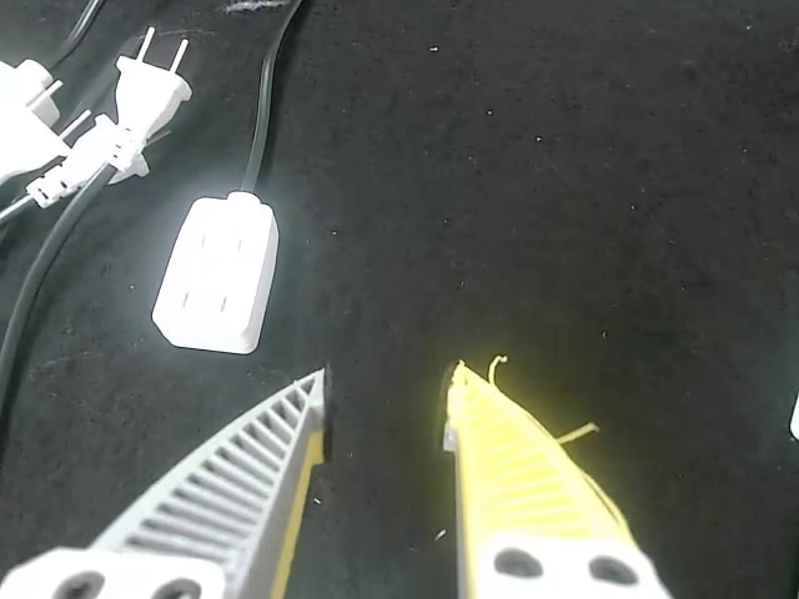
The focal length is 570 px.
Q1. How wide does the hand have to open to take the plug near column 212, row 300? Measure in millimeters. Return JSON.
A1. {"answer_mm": 32}

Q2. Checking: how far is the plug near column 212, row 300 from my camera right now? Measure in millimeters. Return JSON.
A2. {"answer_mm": 173}

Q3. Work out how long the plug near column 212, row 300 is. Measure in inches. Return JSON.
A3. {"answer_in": 2}

